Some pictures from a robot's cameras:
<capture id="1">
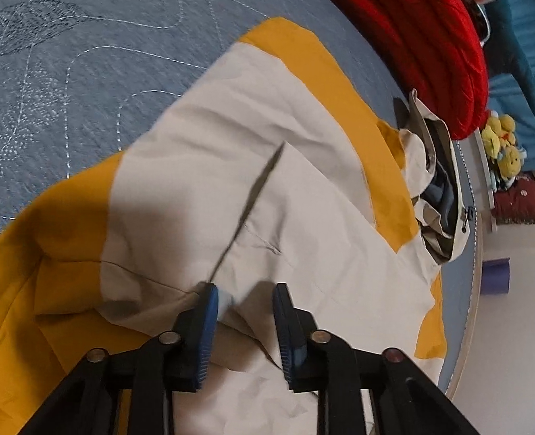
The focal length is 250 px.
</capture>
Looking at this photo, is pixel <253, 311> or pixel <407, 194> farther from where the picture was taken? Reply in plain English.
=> When pixel <253, 311> and pixel <407, 194> are compared by camera distance, the farther is pixel <407, 194>.
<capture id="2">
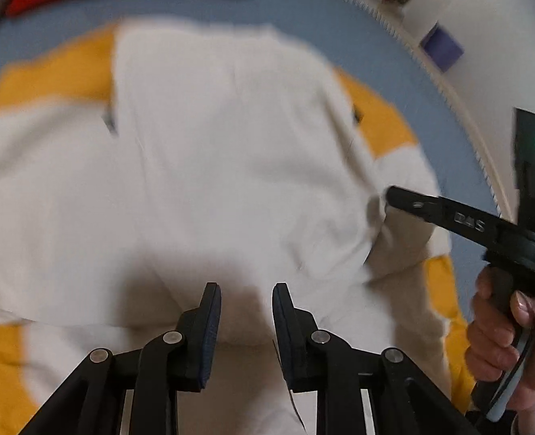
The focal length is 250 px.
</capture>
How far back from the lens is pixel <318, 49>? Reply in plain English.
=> Pixel <318, 49> has a depth from the camera of 41.9 cm.
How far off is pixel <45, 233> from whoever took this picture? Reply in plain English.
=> The estimated depth of pixel <45, 233> from the camera is 12.7 cm.
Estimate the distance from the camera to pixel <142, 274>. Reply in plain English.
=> From the viewpoint of this photo, pixel <142, 274> is 15.2 cm away.
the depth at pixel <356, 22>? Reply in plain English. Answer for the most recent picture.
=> Looking through the camera, pixel <356, 22> is about 65.2 cm away.
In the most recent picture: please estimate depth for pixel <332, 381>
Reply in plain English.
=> The photo places pixel <332, 381> at a depth of 5.7 cm.
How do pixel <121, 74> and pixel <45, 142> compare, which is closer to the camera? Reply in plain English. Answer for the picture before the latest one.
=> Between pixel <121, 74> and pixel <45, 142>, the one that comes first in depth is pixel <45, 142>.
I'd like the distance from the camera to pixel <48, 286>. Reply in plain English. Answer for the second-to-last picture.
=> Relative to the camera, pixel <48, 286> sits at a depth of 7.7 cm.
